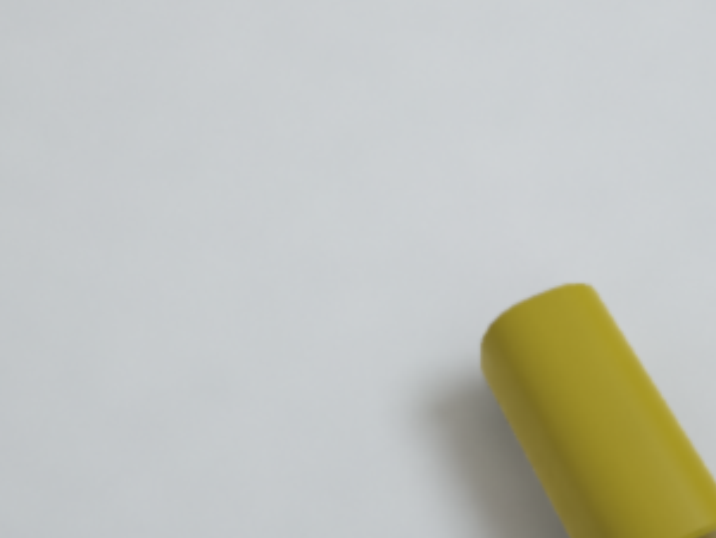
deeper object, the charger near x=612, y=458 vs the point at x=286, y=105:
the point at x=286, y=105
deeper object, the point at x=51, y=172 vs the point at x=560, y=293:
the point at x=51, y=172
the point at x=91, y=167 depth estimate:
246 millimetres
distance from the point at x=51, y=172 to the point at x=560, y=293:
118 millimetres
